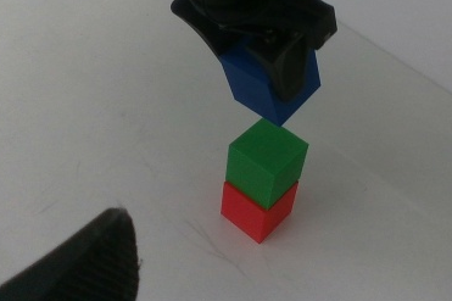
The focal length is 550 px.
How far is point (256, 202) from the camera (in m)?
0.50
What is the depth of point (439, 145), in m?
0.66
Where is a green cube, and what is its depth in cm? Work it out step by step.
Location: (267, 152)
Edge pixels: (241, 192), (287, 130)
Apparent size = √((287 − 241)² + (192 − 130)²) = 77 px
Physical size ≈ 7.0 cm
Depth = focal length × physical size ÷ apparent size = 550 × 7.0 ÷ 77 = 50.0 cm
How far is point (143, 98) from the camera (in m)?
0.64
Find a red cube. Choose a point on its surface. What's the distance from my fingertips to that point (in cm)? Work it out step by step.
Where the fingertips would meet: pixel (307, 244), depth ≈ 11.9 cm
Red cube: pixel (256, 219), depth ≈ 51.4 cm
Ahead = object depth − fingertip depth = 51.4 − 11.9 = 39.5 cm
Right of the fingertips ≈ -2.6 cm
Down from the fingertips ≈ 8.3 cm
Distance = √(ahead² + right² + down²) = √(39.5² + (-2.6)² + 8.3²) = 40.4 cm
